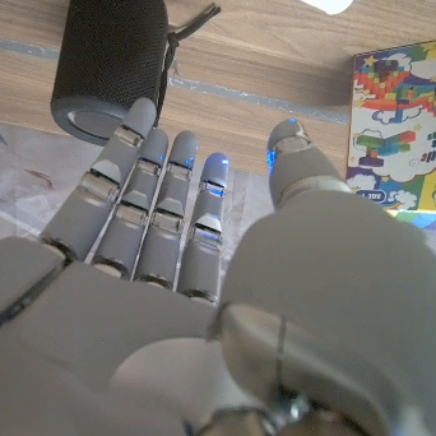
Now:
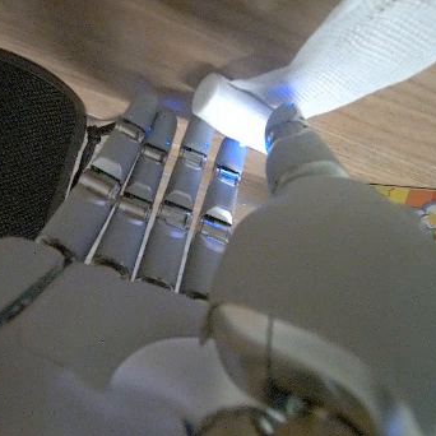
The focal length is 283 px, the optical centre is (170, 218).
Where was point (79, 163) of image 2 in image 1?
[163, 64]
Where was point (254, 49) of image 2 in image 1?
out of view
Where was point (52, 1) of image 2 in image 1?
out of view
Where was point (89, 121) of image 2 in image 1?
[169, 29]
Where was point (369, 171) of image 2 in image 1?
[415, 26]
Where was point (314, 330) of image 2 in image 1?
moved
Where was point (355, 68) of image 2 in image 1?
out of view
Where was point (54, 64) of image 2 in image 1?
out of view
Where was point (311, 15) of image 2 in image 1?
out of view
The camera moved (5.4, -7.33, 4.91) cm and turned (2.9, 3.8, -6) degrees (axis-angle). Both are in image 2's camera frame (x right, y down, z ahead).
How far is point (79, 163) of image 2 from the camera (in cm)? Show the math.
Same point in image 1: (163, 64)
Lens distortion: small, but non-square pixels can throw off triangulation
Depth by eye ≈ 19.6 cm
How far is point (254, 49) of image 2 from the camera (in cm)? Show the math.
Same point in image 1: out of view, so can't triangulate
Depth by eye ≈ 11.0 cm
